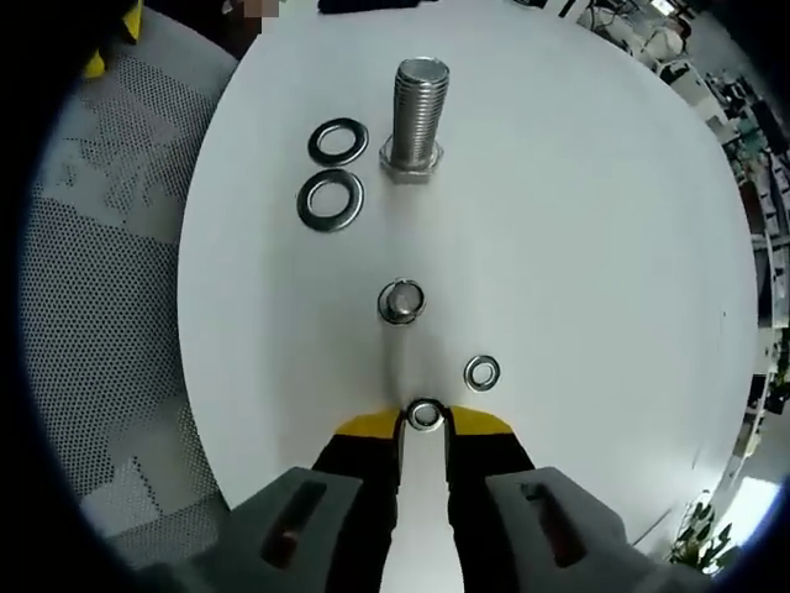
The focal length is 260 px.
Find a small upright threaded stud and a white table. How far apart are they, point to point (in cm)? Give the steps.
Small upright threaded stud: pixel (400, 299), depth ≈ 12.6 cm
White table: pixel (580, 222), depth ≈ 13.7 cm
Offset in the image plane ≈ 12.4 cm
Depth offset = 13.7 - 12.6 = 1.1 cm
Straight-line distance = √(offset in the image plane² + depth offset²) = √(12.4² + 1.1²) = 12.4 cm
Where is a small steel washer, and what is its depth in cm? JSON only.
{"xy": [425, 415], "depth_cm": 12.4}
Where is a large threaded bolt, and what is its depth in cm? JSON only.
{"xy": [417, 116], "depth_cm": 8.1}
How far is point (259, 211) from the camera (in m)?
0.12
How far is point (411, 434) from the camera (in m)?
0.12
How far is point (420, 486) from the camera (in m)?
0.12
